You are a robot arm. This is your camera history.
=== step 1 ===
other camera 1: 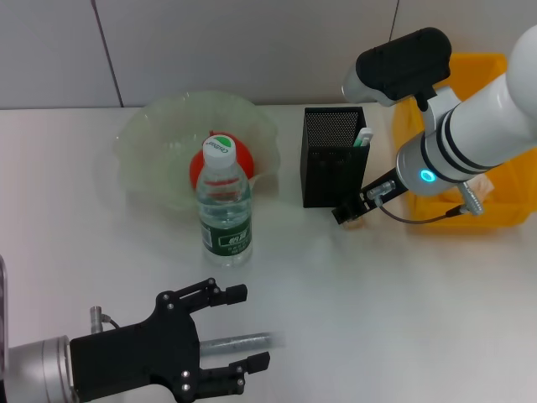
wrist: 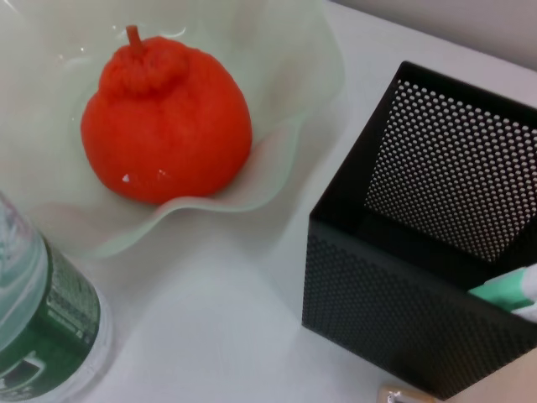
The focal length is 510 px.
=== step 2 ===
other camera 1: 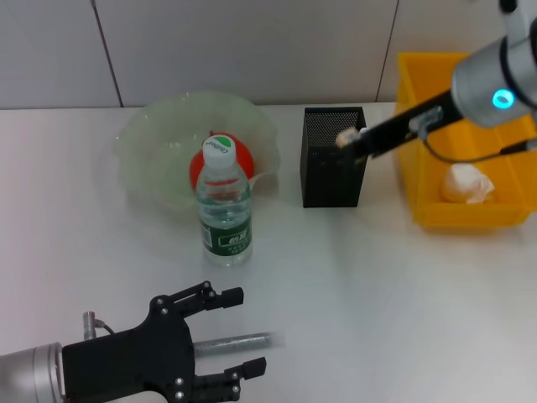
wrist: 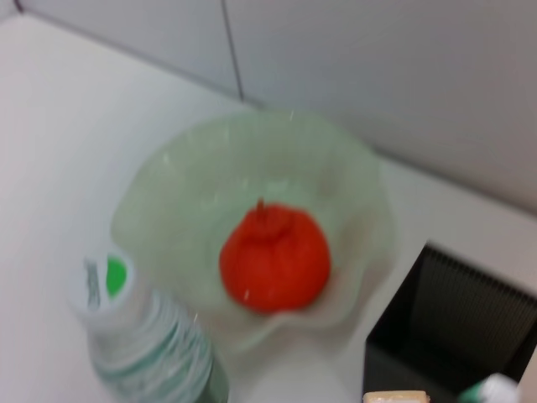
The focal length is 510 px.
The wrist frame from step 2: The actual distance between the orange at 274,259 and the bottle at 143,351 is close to 5 inches.
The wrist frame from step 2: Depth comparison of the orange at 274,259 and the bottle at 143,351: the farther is the orange.
